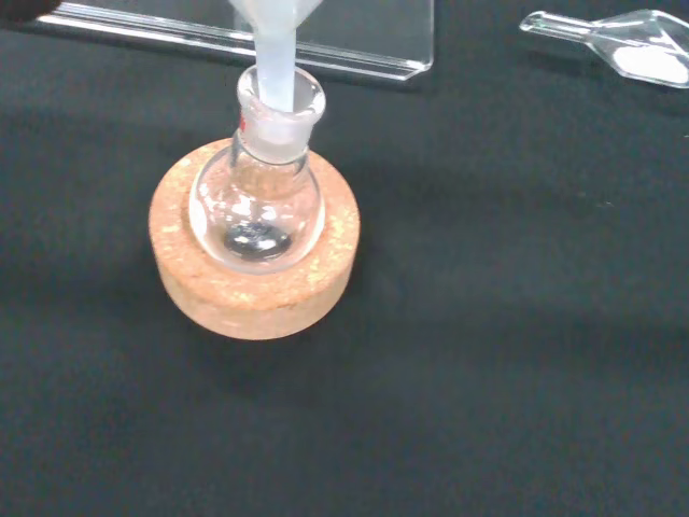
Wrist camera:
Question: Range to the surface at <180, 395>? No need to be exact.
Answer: It's 24 cm away.

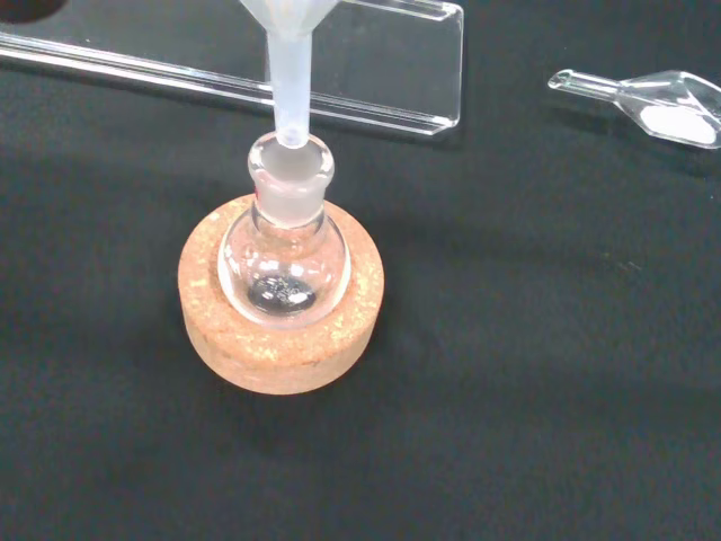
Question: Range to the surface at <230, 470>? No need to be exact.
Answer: It's 25 cm away.

